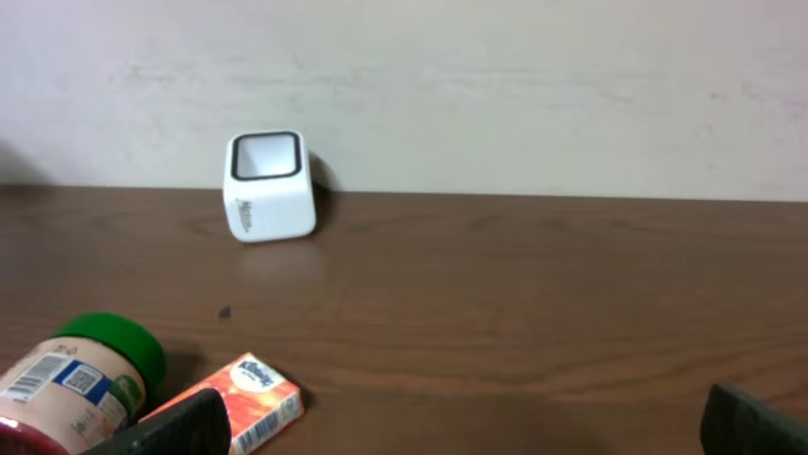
Q: Would the fingers be to the left of the orange packet near 262,399 in this picture? Reply YES or NO.
A: NO.
Q: Please say whether the jar near 78,386 appears left or right of the orange packet near 262,399 in the photo.
A: Left.
